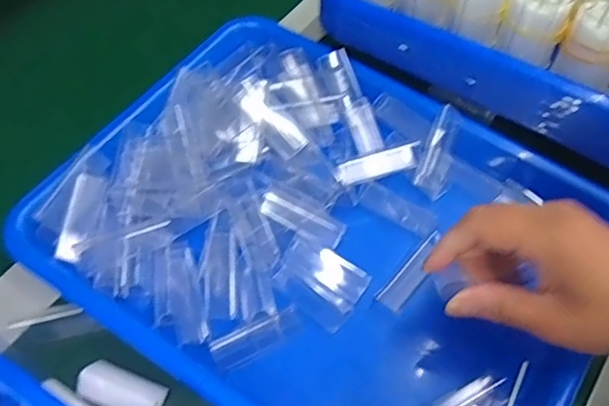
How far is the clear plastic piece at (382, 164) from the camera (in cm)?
38.6
